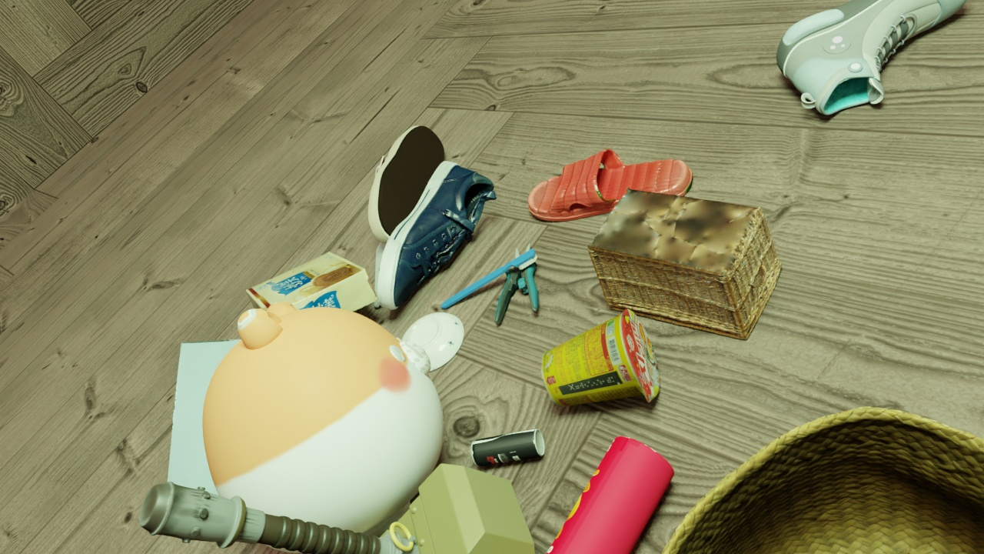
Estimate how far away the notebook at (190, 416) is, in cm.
97.7
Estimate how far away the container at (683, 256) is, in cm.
83.5
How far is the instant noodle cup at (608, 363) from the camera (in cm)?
80.4
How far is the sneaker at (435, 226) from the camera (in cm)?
109.8
